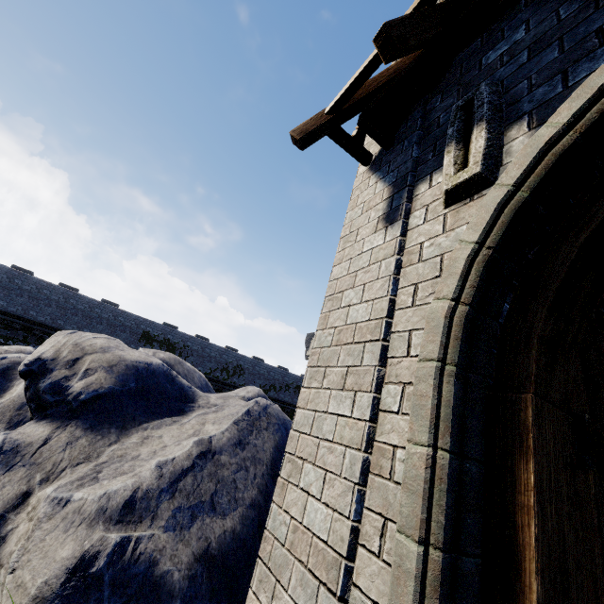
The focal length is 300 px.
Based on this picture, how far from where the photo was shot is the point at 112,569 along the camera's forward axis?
1.95 metres

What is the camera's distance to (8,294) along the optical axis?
18359mm

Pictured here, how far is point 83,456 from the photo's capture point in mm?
2717

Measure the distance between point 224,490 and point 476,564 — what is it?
7.83 feet

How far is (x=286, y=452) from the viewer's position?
257cm

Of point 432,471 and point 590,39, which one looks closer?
point 432,471

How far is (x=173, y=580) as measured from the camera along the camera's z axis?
211 cm

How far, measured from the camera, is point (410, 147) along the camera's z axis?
299 cm

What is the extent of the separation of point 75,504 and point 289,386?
25.7 meters

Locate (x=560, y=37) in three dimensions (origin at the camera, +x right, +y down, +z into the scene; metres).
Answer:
(1.75, -1.80, 2.05)

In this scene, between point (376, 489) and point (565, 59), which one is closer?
point (376, 489)

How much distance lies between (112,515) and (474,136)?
3820 mm

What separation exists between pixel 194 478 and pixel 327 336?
5.97ft

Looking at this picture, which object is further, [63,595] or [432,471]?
[63,595]

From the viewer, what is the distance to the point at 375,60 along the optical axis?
104 inches

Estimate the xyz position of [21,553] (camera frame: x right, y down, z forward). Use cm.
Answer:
(-186, 167, 200)

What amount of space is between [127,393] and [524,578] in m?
3.83

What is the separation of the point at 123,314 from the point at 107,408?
68.8 feet

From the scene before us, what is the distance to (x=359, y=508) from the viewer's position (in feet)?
5.88

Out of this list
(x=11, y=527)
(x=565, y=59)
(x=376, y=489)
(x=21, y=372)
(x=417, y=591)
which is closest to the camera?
(x=417, y=591)

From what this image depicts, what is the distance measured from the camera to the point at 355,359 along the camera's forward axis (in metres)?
2.34

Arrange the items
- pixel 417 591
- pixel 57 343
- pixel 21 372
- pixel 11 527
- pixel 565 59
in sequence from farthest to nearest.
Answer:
pixel 57 343 → pixel 21 372 → pixel 11 527 → pixel 565 59 → pixel 417 591

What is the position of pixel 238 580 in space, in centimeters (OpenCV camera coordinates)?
(-53, 230, 249)
